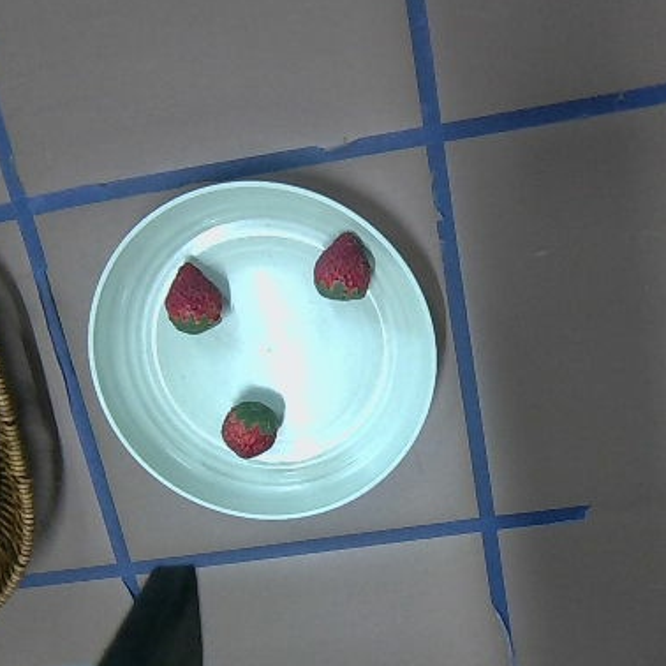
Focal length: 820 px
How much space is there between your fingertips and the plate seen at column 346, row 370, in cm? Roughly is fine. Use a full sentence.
The gap between the jaw tips and the plate seen at column 346, row 370 is about 33 centimeters.
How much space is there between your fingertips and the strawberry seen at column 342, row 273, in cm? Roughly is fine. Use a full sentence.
The gap between the jaw tips and the strawberry seen at column 342, row 273 is about 29 centimeters.
